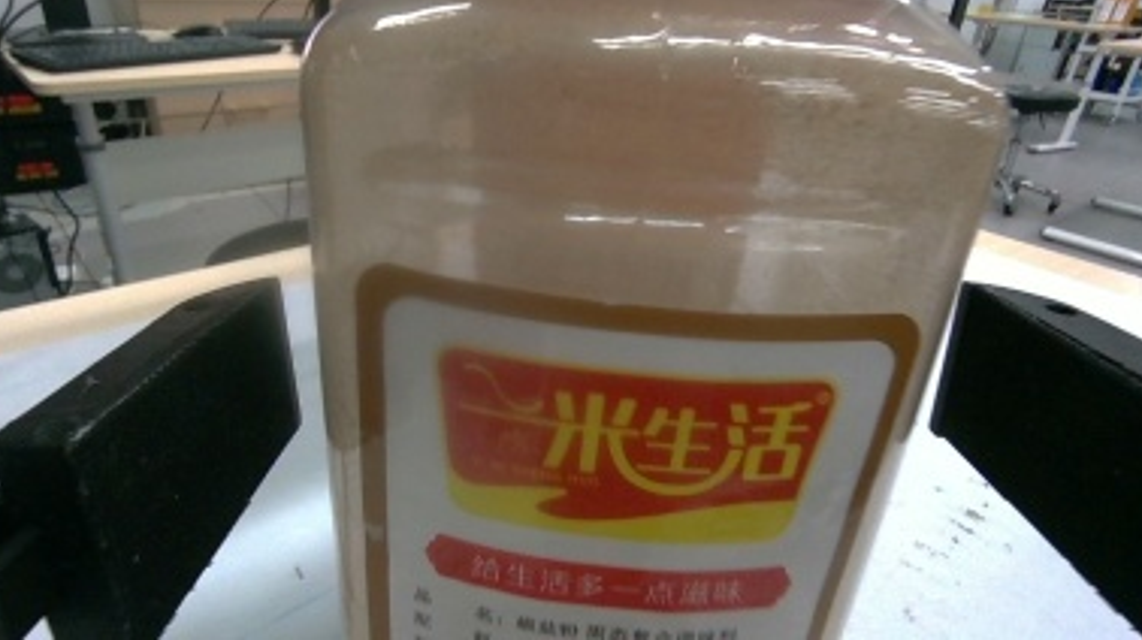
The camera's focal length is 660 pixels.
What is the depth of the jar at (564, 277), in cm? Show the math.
Physical size ≈ 5.3 cm
Edges: (315, 277), (959, 277)
Apparent size = 959 − 315 = 644 px
Depth = focal length × physical size ÷ apparent size = 660 × 5.3 ÷ 644 = 5.4 cm
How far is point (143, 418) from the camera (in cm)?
6.5
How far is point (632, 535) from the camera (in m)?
0.069
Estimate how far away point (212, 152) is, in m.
1.504
